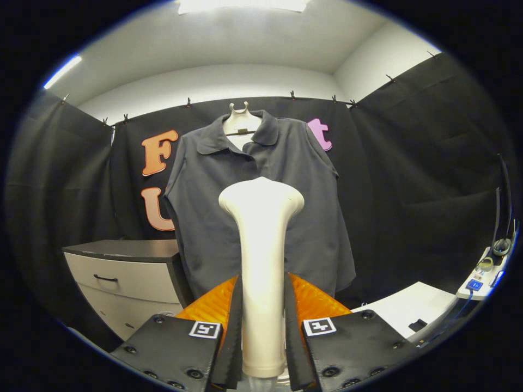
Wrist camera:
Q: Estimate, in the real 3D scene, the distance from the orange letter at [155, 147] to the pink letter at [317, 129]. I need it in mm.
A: Approx. 1160 mm
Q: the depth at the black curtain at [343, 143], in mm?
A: Approx. 1180 mm
